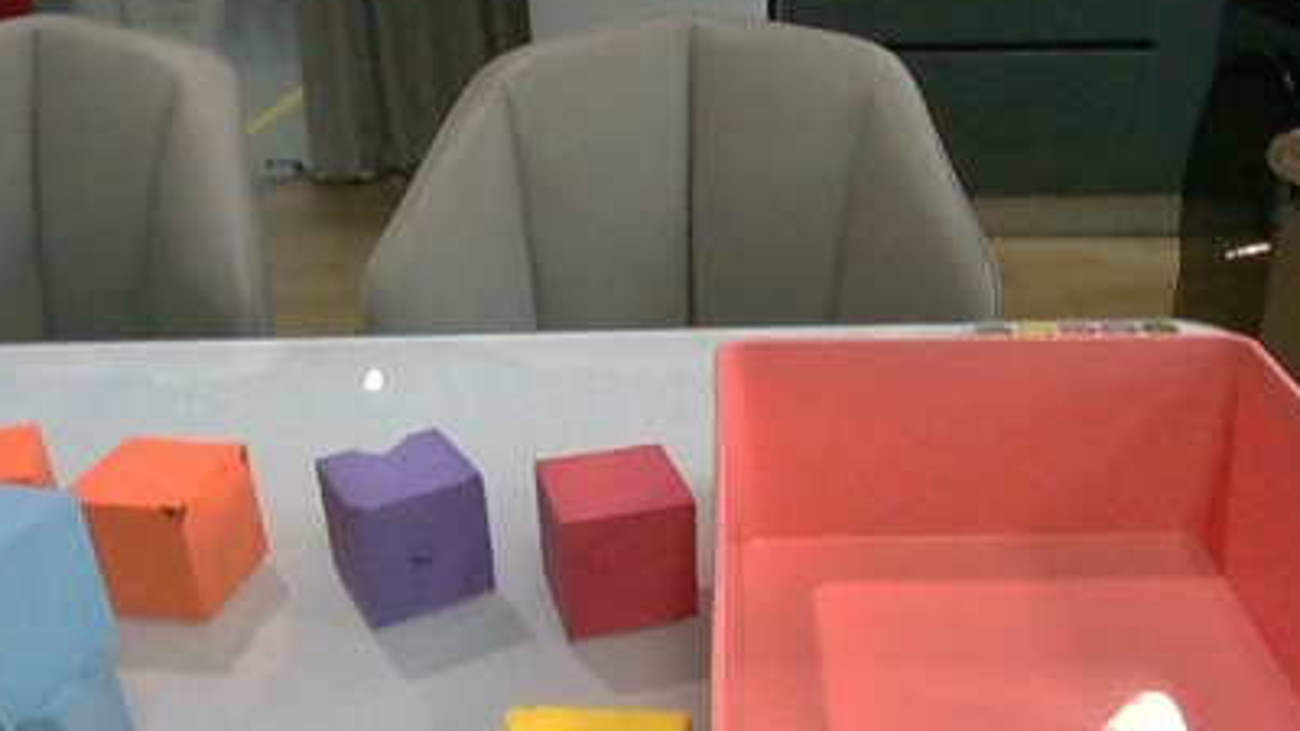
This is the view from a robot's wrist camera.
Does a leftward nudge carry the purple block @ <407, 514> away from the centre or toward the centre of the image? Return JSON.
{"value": "away from the centre"}
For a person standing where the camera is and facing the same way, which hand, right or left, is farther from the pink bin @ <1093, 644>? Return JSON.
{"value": "left"}
